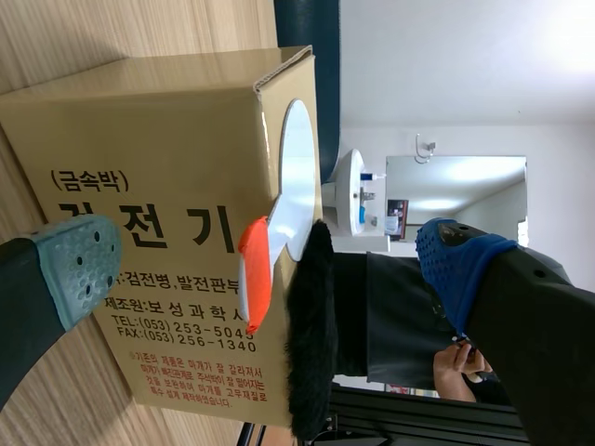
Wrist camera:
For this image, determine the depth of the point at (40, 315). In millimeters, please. 78 mm
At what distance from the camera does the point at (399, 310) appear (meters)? 0.925 m
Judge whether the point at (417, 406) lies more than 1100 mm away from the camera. no
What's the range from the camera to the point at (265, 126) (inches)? 4.5 in
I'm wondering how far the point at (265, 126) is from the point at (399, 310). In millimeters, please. 889 mm
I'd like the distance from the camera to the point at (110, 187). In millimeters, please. 135 mm
